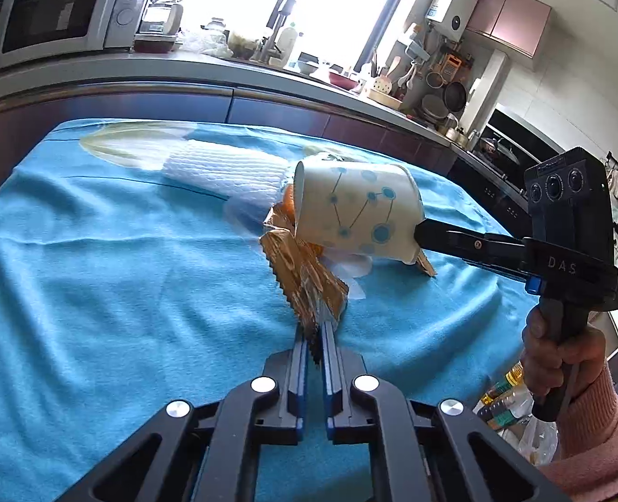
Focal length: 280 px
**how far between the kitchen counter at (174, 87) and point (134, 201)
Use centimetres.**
~43.4 centimeters

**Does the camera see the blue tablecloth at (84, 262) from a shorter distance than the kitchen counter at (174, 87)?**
yes

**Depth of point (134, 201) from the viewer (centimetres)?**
~19.1 centimeters

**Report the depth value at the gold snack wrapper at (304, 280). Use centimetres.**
~13.3 centimeters

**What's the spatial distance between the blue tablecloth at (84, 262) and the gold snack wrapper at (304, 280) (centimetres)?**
~14.0 centimeters

